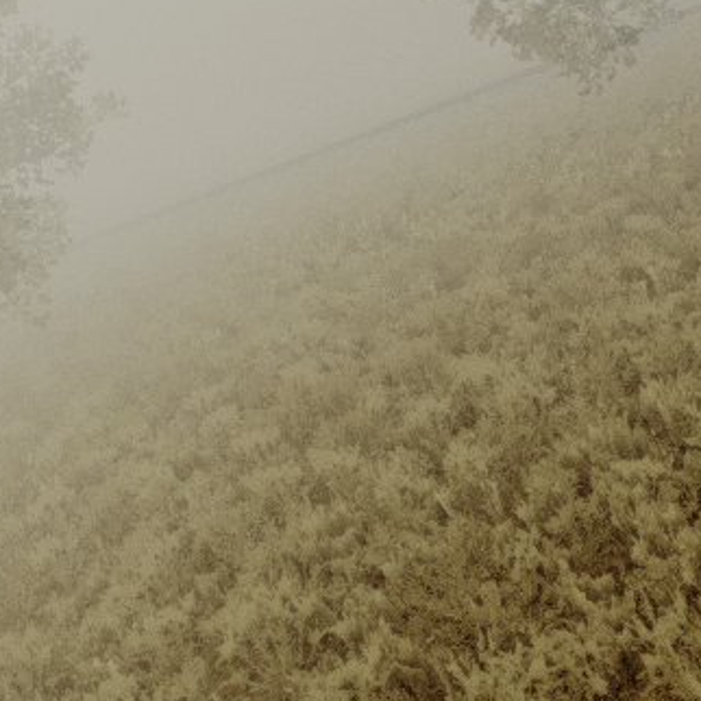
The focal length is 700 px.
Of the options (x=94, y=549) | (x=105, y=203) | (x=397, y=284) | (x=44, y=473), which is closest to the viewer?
(x=94, y=549)

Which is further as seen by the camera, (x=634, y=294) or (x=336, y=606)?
(x=634, y=294)

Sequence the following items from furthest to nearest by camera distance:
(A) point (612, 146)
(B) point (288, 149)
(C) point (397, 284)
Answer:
(B) point (288, 149)
(A) point (612, 146)
(C) point (397, 284)

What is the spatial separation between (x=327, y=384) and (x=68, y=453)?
4418 millimetres

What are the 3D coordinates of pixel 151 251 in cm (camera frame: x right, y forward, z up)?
(-716, 2416, 361)

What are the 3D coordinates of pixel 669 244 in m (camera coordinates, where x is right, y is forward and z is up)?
(3.82, 8.64, 1.35)

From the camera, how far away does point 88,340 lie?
15561mm

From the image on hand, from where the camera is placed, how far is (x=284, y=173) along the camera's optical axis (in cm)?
2997

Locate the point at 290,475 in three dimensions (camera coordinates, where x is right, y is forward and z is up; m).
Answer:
(-0.60, 6.91, -1.11)

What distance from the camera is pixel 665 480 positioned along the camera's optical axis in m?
5.71

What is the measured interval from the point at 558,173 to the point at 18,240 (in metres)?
14.1

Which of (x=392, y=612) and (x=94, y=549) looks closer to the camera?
(x=392, y=612)

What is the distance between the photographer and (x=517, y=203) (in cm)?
1220

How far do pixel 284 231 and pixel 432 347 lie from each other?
425 inches

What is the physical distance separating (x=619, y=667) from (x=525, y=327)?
13.9 feet

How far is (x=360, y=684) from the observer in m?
4.70

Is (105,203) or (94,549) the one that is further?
(105,203)

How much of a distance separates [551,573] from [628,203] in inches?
304

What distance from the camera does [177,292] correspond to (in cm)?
1629

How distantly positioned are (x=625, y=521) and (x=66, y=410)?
8560 millimetres

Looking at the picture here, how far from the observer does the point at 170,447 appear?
8.74m

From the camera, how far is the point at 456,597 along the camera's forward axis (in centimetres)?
485

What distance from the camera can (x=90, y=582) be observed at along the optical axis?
702cm
